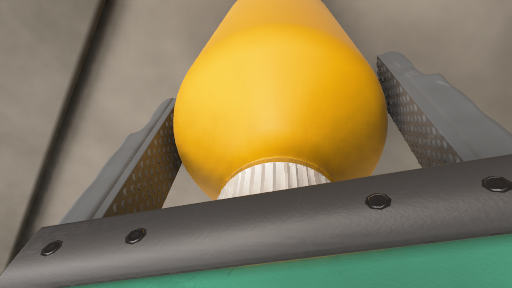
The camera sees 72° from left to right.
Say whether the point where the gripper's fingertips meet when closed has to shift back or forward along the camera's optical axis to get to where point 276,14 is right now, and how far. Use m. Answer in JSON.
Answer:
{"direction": "back", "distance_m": 0.041}

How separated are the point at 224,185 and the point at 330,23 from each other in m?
0.09

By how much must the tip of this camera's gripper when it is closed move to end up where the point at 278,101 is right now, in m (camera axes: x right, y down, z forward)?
(-0.004, 0.010, -0.069)

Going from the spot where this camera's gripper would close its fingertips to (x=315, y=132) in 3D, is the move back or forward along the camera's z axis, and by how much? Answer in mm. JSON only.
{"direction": "back", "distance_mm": 70}

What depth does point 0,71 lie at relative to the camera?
0.945 feet

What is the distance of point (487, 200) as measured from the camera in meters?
0.06

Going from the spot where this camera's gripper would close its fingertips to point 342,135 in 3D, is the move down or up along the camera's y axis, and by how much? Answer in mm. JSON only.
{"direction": "down", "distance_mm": 21}

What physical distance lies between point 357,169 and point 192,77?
0.231ft

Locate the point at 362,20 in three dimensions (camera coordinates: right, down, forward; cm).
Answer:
(8.1, -9.4, 27.0)

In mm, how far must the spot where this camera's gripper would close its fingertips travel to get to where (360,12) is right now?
131

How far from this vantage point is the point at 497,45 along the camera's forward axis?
27.4 centimetres

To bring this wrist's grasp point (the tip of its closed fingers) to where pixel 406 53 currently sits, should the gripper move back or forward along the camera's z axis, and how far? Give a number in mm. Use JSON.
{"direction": "forward", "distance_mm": 97}

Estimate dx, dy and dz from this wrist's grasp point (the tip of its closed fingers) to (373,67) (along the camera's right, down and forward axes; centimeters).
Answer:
(8.4, -3.8, 10.4)

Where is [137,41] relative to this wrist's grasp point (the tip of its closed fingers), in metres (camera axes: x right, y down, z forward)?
(-0.108, -0.059, 0.103)

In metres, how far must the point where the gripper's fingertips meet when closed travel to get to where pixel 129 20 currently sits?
0.16

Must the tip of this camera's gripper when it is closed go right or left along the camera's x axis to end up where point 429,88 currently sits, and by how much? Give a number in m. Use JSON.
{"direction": "right", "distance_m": 0.049}

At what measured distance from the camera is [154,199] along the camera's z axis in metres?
0.14

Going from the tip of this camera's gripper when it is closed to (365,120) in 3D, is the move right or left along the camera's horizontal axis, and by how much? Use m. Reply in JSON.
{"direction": "right", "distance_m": 0.027}

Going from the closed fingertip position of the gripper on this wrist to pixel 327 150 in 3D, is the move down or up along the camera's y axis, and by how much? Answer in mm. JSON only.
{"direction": "down", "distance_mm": 26}

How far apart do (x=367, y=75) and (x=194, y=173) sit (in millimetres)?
77
